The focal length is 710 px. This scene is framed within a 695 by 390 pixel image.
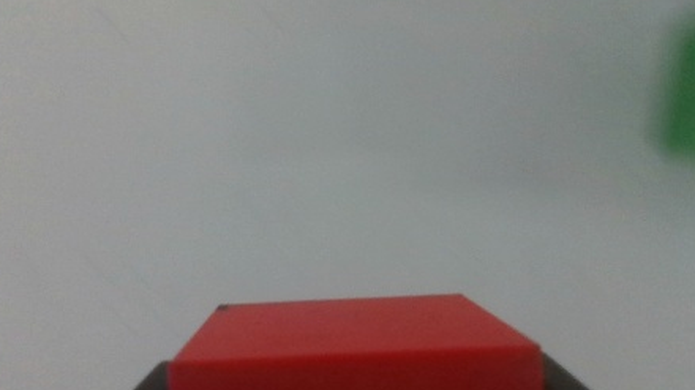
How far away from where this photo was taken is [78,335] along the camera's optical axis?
23.5 cm

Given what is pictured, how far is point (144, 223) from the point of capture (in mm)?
242

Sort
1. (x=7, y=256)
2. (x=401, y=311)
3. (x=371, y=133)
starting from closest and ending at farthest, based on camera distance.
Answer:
(x=401, y=311) < (x=7, y=256) < (x=371, y=133)

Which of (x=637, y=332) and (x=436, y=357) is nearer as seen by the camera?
(x=436, y=357)

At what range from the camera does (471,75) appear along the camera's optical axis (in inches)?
10.50

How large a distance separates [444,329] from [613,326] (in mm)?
160

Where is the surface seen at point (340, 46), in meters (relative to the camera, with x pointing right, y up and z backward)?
(-0.003, 0.053, -0.259)

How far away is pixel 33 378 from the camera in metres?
0.23

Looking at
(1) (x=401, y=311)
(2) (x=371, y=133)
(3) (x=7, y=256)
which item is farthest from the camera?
(2) (x=371, y=133)

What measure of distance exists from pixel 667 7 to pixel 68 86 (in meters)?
0.22

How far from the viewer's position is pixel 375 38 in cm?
26.2

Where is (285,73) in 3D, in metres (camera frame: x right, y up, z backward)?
(-0.022, 0.043, -0.255)

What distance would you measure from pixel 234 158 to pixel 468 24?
0.325 ft

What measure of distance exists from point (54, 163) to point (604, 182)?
0.646ft

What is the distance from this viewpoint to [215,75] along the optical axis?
0.821 ft

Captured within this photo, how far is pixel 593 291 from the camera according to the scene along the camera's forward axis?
268mm

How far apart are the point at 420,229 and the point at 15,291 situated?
14.0 cm

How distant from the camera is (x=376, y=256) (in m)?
0.26

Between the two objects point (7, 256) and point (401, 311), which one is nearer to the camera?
point (401, 311)

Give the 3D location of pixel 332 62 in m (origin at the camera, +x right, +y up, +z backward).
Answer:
(-0.005, 0.047, -0.258)

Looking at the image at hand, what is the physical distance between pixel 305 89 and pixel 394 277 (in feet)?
0.24

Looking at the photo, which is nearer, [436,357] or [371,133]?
[436,357]

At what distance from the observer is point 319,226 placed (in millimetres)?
253
